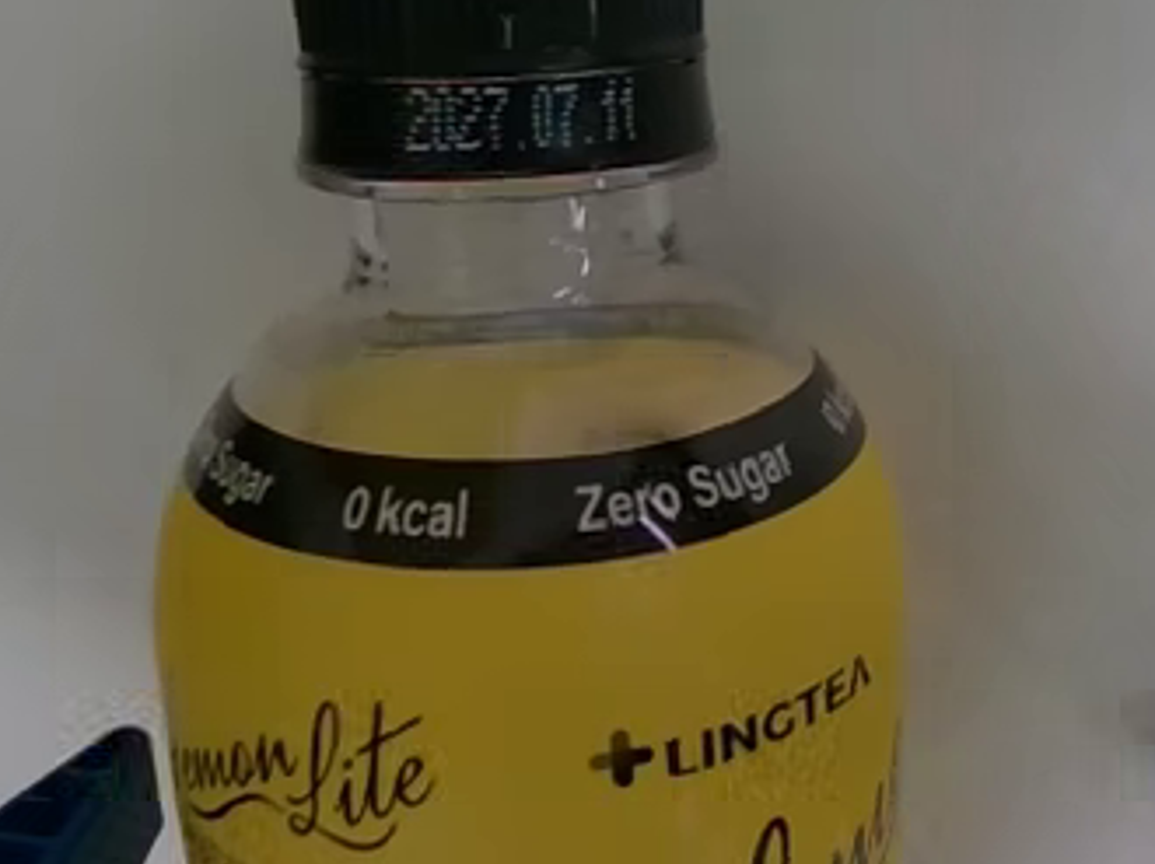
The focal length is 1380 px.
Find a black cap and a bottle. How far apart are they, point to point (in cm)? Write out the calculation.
Black cap: pixel (418, 15), depth ≈ 9.3 cm
Bottle: pixel (533, 683), depth ≈ 8.9 cm
Difference in the image plane ≈ 4.5 cm
Depth difference = 9.3 - 8.9 = 0.4 cm
Total distance = √(difference in the image plane² + depth difference²) = √(4.5² + 0.4²) = 4.5 cm
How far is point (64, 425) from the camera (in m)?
0.168
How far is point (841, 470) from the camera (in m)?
0.103
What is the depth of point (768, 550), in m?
0.095
